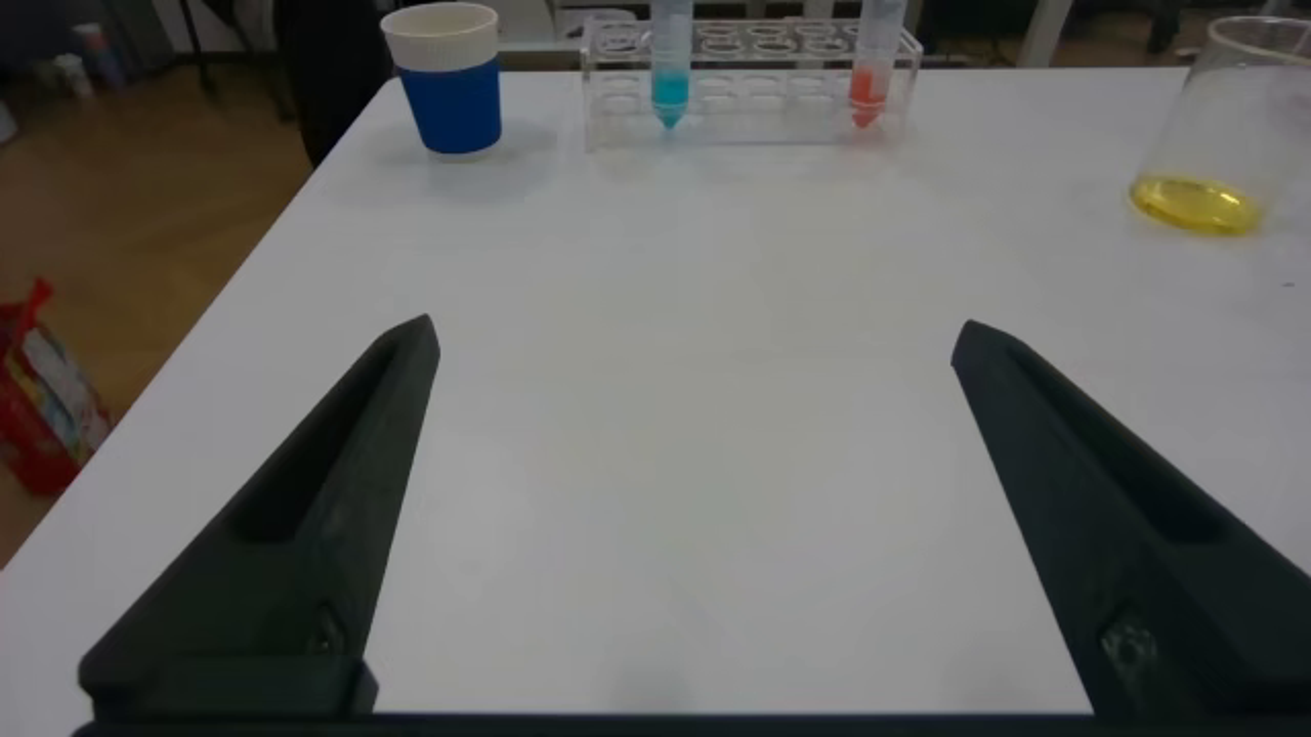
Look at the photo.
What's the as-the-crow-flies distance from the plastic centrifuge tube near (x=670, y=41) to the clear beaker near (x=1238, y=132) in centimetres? 34 centimeters
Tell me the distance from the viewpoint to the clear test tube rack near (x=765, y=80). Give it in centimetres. 53 centimeters
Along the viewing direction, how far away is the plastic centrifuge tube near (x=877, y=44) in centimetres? 45 centimeters
